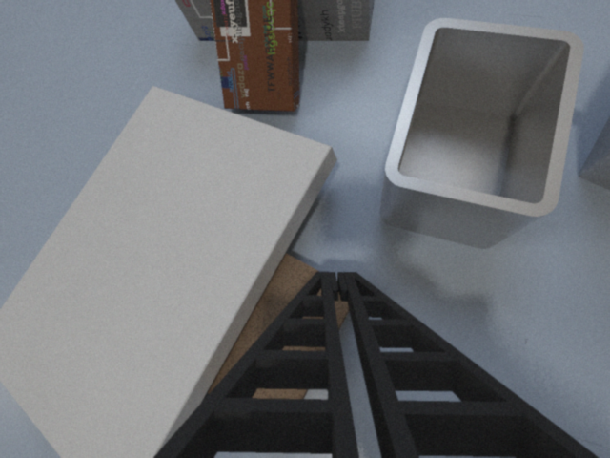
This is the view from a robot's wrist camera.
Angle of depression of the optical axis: 72°
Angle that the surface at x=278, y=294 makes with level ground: 0°
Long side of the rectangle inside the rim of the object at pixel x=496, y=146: 7 cm
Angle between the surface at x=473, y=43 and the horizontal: 90°
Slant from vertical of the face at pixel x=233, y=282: 81°
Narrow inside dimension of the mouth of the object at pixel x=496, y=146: 5 cm
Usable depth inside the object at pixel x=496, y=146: 5 cm
